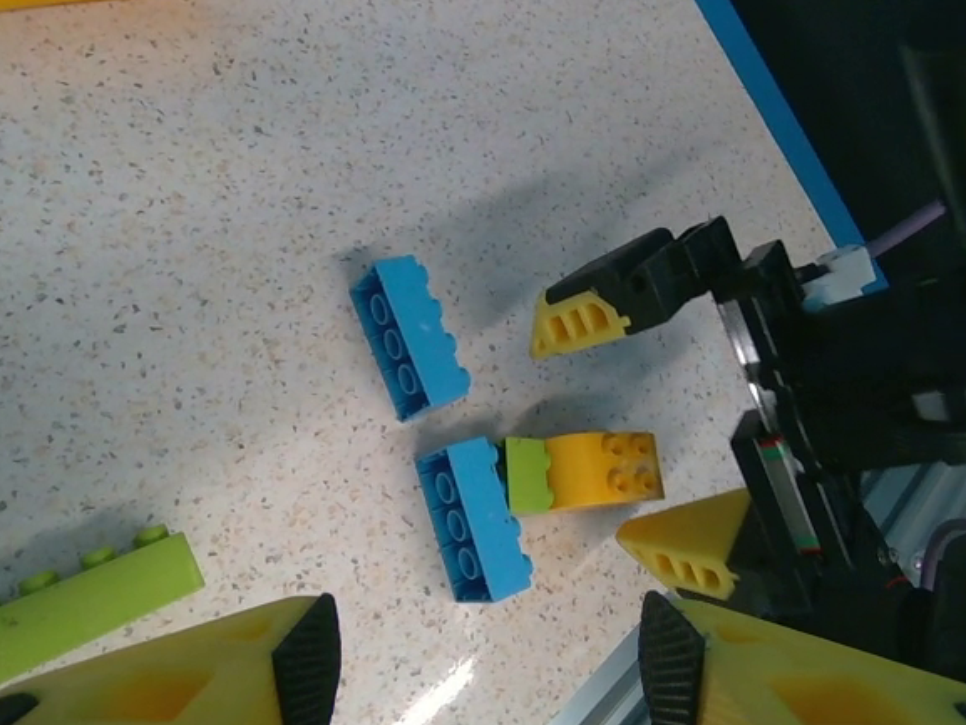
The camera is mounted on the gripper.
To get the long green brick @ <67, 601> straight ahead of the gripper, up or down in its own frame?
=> Down
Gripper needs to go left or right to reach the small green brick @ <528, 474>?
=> Right
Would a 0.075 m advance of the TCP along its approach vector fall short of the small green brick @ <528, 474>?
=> Yes
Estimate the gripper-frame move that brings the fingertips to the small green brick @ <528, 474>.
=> Right: 0.02 m; down: 0.08 m; forward: 0.16 m
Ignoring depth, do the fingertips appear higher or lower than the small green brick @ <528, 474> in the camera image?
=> Lower
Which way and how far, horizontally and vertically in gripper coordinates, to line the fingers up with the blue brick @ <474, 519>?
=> Left: 0.01 m; down: 0.09 m
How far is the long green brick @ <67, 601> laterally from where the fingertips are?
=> Left: 0.12 m
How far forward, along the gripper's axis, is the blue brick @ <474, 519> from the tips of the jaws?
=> ~0.14 m
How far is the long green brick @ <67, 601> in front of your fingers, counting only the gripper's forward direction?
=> ~0.07 m
